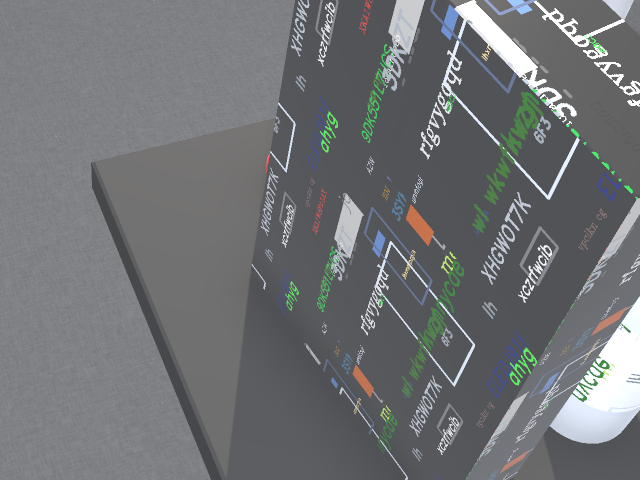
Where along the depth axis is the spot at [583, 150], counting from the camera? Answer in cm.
37.5
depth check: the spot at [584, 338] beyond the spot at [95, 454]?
no
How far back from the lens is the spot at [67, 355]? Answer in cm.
137.7
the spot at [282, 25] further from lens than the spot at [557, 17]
yes
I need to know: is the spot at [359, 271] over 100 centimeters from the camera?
no
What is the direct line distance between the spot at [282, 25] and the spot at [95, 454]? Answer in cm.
77.6
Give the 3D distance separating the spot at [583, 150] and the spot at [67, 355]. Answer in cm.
109.3
